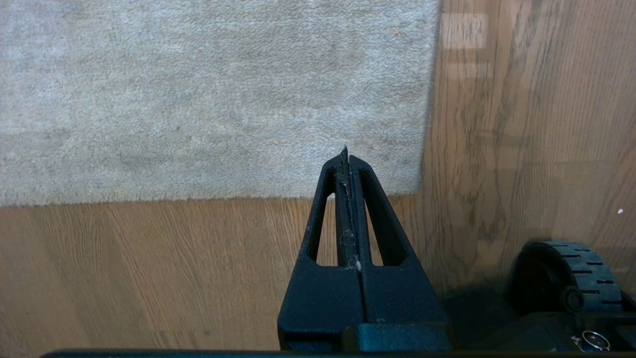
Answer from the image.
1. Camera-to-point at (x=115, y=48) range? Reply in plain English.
Roughly 40.9 centimeters from the viewpoint.
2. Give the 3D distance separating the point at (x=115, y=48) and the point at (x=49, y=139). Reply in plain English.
Just about 18.3 centimeters.
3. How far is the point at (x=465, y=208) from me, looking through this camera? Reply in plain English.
Roughly 49.7 centimeters.
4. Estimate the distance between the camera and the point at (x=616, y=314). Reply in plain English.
The point at (x=616, y=314) sits about 35.8 centimeters away.
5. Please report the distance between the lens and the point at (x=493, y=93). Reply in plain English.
I'd estimate 42.6 centimeters.
